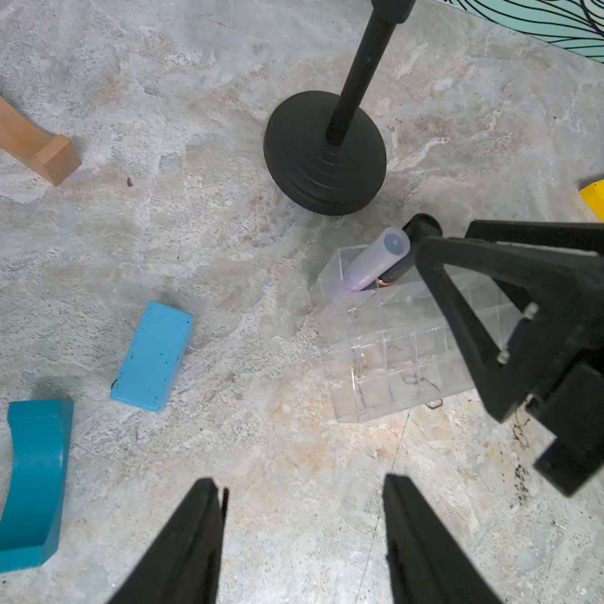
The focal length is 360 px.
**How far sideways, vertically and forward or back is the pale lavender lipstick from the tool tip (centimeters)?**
right by 4.3 / up by 0.8 / forward by 13.4

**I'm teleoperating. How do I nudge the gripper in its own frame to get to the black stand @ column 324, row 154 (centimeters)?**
right by 1.8 / up by 4.8 / forward by 25.4

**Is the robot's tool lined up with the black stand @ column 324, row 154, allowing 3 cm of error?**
Nope.

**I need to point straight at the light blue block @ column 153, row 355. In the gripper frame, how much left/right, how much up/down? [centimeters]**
left by 8.8 / down by 3.9

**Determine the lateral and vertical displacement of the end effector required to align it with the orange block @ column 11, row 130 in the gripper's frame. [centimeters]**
left by 19.9 / up by 7.0

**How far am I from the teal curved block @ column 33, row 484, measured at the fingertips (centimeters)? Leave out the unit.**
18.7

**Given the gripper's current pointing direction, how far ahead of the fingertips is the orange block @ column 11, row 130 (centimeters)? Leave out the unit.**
20.2

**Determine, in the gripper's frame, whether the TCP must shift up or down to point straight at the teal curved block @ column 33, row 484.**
down

